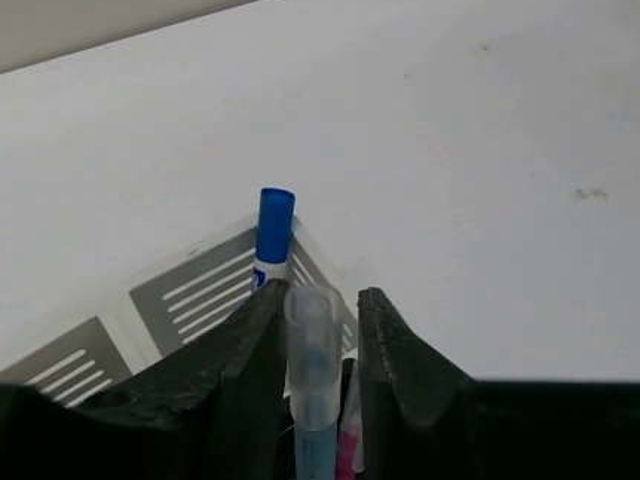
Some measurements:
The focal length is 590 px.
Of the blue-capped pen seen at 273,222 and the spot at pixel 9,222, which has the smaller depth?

blue-capped pen seen at 273,222

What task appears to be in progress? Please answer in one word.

Grasping

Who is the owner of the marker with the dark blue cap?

The photo does not reveal who owns the marker.

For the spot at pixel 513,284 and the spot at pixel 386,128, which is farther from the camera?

spot at pixel 386,128

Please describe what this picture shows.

Two dark gripper fingers are positioned around a pen with a translucent cap, near a slotted holder containing a marker with a blue cap, against a plain white surface.

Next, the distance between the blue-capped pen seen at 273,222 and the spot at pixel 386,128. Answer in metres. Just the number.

0.217

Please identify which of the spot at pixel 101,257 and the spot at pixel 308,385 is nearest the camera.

spot at pixel 308,385

